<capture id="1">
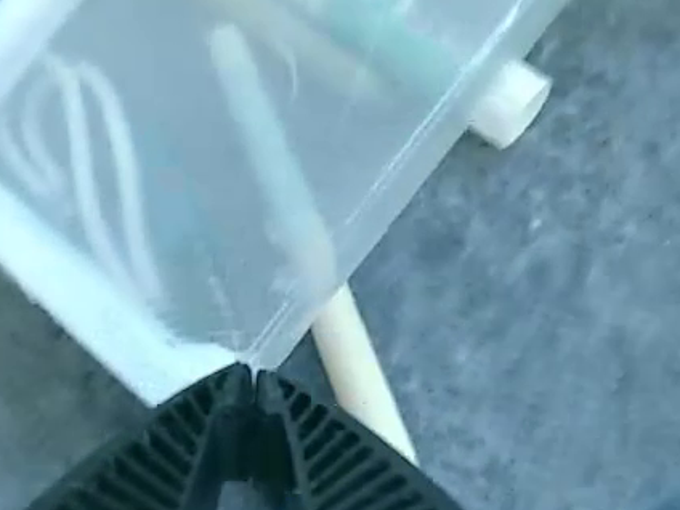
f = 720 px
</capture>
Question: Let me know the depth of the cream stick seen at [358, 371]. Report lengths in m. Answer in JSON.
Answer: {"result_m": 0.168}

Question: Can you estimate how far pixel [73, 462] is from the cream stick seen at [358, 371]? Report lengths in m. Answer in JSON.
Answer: {"result_m": 0.075}

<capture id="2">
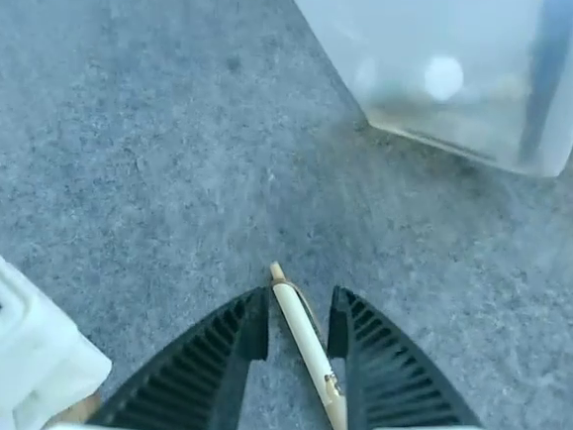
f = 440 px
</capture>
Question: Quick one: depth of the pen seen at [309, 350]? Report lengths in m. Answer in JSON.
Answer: {"result_m": 0.215}

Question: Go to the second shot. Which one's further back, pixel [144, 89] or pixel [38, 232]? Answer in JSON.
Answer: {"result": "pixel [144, 89]"}

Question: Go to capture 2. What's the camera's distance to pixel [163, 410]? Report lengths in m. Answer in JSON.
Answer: {"result_m": 0.083}

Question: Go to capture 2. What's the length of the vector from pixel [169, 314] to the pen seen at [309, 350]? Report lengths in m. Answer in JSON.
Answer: {"result_m": 0.074}

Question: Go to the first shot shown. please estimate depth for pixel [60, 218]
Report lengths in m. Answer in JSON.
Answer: {"result_m": 0.184}

